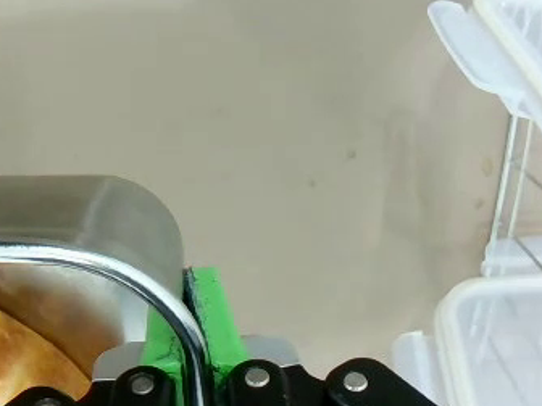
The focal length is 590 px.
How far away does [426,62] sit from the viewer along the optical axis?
28.4 centimetres

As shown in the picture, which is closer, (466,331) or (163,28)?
(163,28)

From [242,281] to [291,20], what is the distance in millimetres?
144

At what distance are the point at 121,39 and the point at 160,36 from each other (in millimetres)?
19

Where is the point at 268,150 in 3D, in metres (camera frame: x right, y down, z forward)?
(-0.001, -0.027, 0.298)

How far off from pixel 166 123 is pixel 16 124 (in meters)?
0.08

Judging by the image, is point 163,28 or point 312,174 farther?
point 312,174

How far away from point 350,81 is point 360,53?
0.01 metres

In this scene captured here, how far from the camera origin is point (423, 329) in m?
0.35

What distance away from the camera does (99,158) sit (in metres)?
0.30

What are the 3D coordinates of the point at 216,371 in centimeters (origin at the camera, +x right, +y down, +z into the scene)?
(-1.0, 3.4, 11.5)

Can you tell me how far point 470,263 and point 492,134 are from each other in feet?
0.25

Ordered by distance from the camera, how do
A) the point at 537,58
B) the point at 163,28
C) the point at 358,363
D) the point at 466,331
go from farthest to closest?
the point at 466,331 > the point at 163,28 > the point at 537,58 > the point at 358,363

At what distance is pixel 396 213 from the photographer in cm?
31.5

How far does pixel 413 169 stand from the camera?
0.31 m

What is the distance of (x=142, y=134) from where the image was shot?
11.48 inches

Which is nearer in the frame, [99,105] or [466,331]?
[99,105]

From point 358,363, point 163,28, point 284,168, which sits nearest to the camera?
point 358,363

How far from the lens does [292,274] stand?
32.7 centimetres

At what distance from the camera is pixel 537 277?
1.096 feet

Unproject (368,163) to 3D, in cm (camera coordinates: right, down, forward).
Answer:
(5.1, -2.0, 30.3)

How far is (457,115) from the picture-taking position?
296mm

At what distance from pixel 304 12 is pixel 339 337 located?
0.617 ft
